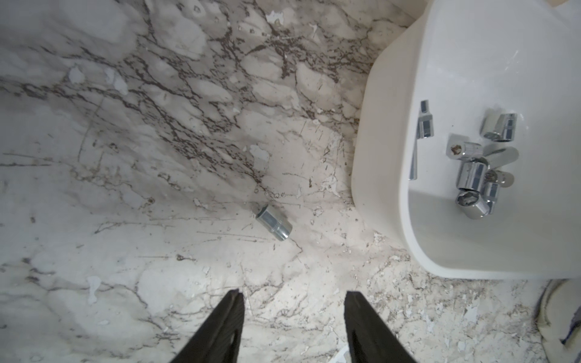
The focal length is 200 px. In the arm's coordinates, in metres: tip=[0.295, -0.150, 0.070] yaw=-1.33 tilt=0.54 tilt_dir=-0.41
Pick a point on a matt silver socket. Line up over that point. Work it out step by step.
Matt silver socket: at (273, 220)
Going straight down, the gripper lands at: (265, 253)
Gap right in the image ≈ 0.003 m
Gap up in the image ≈ 0.025 m
Image right, in the arm's axes = (cos(yaw), sin(yaw)) = (cos(-1.33), sin(-1.33)) = (0.238, -0.971)
Image up, in the arm's axes = (-sin(yaw), cos(yaw)) = (0.971, 0.238)
Move = gap right * image right + gap up * image up = 0.003 * (0.238, -0.971) + 0.025 * (0.971, 0.238) = (0.025, 0.003) m
New position = tip + move = (0.295, -0.150) + (0.025, 0.003) = (0.320, -0.147) m
Length of the move = sqrt(0.025^2 + 0.003^2) = 0.025 m
Lined up before the move (within 0.02 m)? 0.025 >= 0.02, so no
